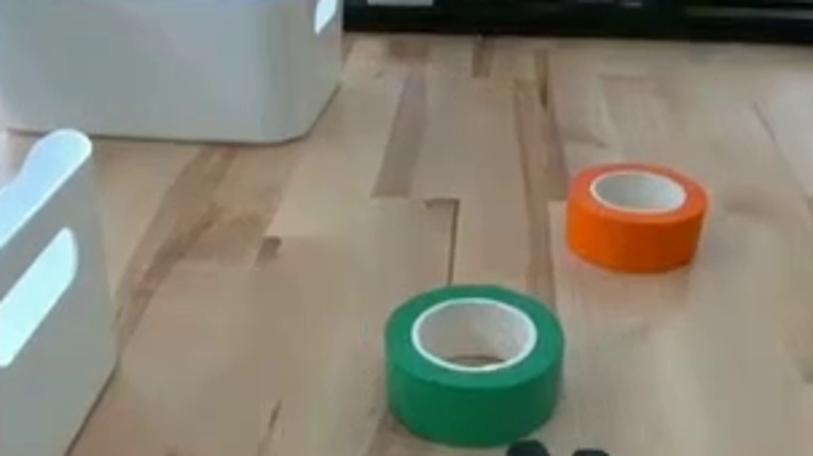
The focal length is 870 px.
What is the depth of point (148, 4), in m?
0.436
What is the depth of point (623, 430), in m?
0.295
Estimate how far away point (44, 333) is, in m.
0.250
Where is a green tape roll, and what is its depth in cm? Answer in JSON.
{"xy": [470, 333], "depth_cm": 31.6}
